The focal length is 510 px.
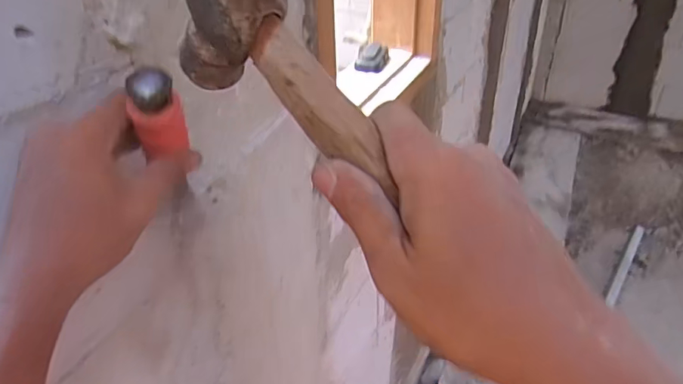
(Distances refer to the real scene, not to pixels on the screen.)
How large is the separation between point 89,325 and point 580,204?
2356 mm

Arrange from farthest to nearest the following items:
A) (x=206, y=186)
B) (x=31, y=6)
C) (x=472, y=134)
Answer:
(x=472, y=134) → (x=206, y=186) → (x=31, y=6)

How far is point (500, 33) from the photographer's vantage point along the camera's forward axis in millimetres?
1635

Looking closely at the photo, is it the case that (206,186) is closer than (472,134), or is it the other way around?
(206,186)

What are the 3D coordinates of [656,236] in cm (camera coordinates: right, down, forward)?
(130.2, 18.2, 212.4)

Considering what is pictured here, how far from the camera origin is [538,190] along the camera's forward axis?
7.730 feet

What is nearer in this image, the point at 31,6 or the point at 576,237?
the point at 31,6

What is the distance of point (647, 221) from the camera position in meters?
2.360

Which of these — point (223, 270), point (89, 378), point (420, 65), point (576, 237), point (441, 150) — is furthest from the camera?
point (576, 237)

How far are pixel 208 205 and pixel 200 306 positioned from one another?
0.111m

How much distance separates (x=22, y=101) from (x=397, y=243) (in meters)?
0.263

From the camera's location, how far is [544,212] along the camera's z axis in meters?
2.310

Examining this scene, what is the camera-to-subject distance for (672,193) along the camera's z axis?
7.886 ft

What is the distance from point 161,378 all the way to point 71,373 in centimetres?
11.8

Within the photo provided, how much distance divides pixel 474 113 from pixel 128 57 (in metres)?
1.387

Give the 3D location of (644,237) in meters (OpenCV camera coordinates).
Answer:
(1.260, 0.190, 2.143)

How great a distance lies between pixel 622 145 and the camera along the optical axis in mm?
2619

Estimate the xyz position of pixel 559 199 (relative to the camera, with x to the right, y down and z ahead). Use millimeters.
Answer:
(987, 36, 2330)

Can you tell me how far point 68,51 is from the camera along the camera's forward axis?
13.46 inches

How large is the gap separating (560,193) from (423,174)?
234.4 centimetres

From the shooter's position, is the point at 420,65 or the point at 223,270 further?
the point at 420,65

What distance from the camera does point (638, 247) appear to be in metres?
2.091

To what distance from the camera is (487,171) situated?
0.208m
